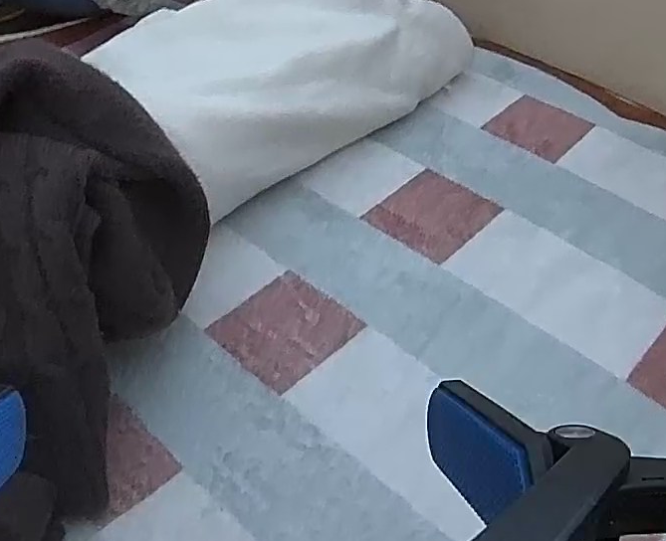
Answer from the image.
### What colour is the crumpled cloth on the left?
The crumpled cloth is dark brownish grey.

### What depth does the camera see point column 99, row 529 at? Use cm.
36.6 cm

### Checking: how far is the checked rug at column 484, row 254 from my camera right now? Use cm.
48.6 cm

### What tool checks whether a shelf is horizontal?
A spirit level

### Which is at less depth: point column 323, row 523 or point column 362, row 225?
Point column 323, row 523

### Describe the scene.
A soft-looking sheet with a pattern of stripes and squares is spread out, with a bulky white roll or fold of fabric lying across the far side. A dark, crumpled cloth sits on the left. Parts of a gripper with blue pads show at the lower edges.

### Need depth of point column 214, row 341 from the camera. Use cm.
44.8 cm

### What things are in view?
Patterned sheet, white rolled fabric, dark cloth, gripper fingers

